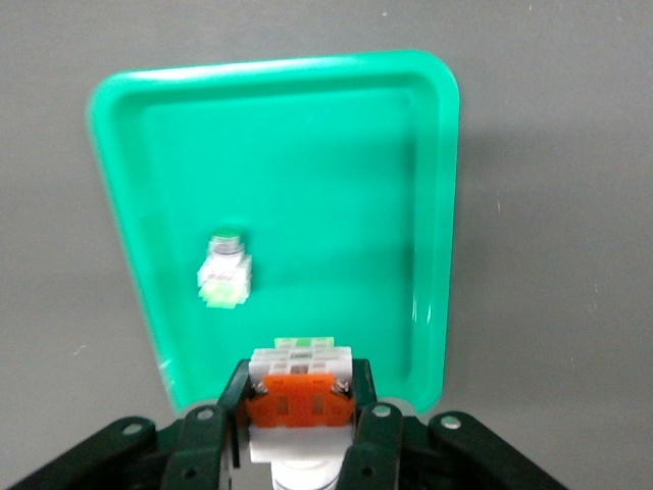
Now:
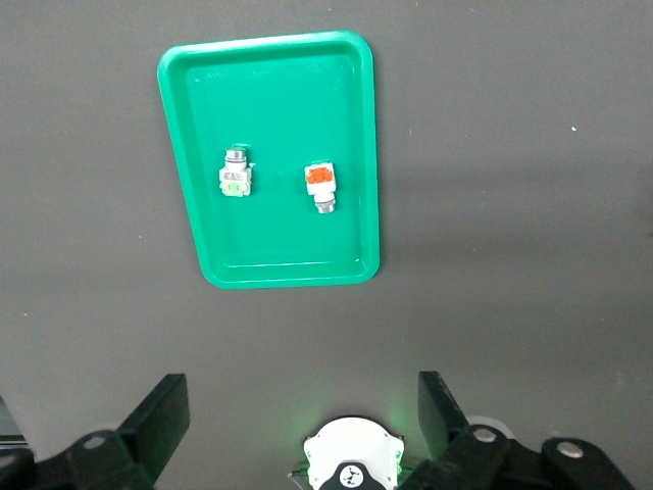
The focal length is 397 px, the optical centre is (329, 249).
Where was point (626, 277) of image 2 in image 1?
out of view
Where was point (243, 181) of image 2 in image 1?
[238, 281]
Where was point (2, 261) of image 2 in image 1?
out of view
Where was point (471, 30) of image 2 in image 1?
[614, 50]
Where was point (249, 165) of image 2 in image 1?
[247, 257]
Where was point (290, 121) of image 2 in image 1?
[312, 190]
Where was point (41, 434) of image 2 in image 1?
out of view
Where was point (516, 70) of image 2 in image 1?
out of view
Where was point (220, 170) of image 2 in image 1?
[201, 269]
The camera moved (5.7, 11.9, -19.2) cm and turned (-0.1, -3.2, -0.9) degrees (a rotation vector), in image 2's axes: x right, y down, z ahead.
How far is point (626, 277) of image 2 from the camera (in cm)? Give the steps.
In image 1: out of view, so can't triangulate
Depth: about 58.4 cm
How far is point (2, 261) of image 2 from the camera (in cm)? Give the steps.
In image 1: out of view, so can't triangulate
Depth: about 63.5 cm
